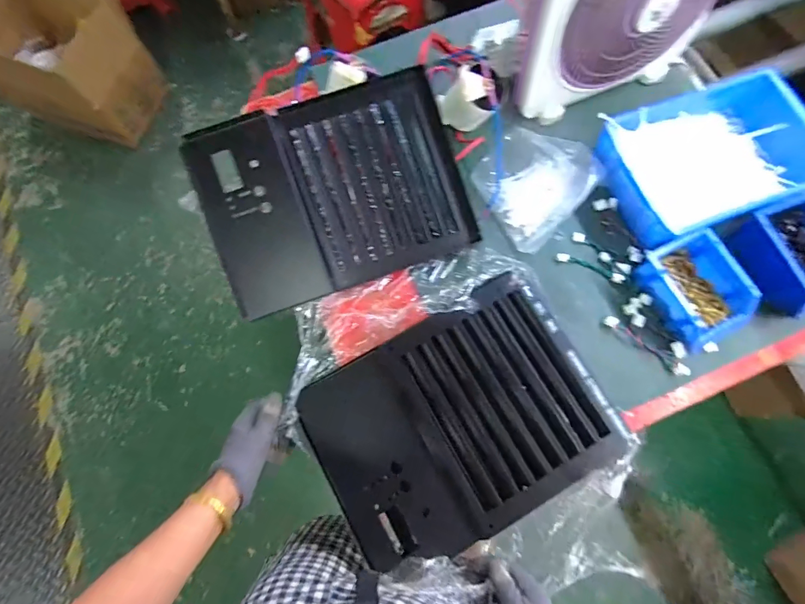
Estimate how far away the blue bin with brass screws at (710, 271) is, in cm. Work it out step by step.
Endpoints: (666, 244), (728, 335)
Real size ≈ 15.8 cm
Apparent size = √((728 - 666)² + (335 - 244)²) = 110 px
Focal length ≈ 410 px
Depth = focal length · real size / apparent size = 410 · 15.8 / 110 = 58.9 cm
